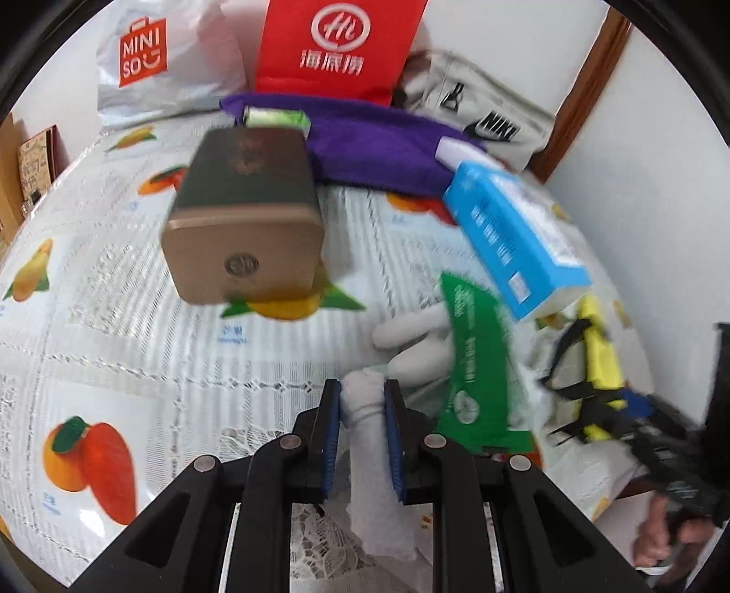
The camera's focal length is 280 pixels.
depth of the spot at pixel (435, 94)
Options: 36.0 cm | 61.6 cm
Answer:
36.0 cm
Estimate the camera's range to the spot at pixel (344, 199).
Options: 16.4 cm | 23.5 cm
Answer:
23.5 cm
Can you estimate how far the spot at pixel (435, 94) is from the spot at pixel (153, 145)?
Options: 7.7 cm | 13.8 cm | 24.7 cm | 44.3 cm
Answer:
44.3 cm
In this picture, how far from the camera is the spot at pixel (153, 145)?
Options: 47.2 cm | 22.3 cm | 100.1 cm | 212.1 cm
Answer:
22.3 cm
Where along the depth axis is the spot at pixel (161, 311), counting from the camera?
Options: 29.8 cm | 13.6 cm | 65.4 cm | 143.6 cm
Answer:
13.6 cm
farther from camera: the spot at pixel (156, 388) or the spot at pixel (363, 530)?
Options: the spot at pixel (156, 388) | the spot at pixel (363, 530)
Answer:
the spot at pixel (156, 388)
Depth reading at the spot at pixel (195, 201)?
Options: 17.3 cm | 10.7 cm
Answer:
10.7 cm
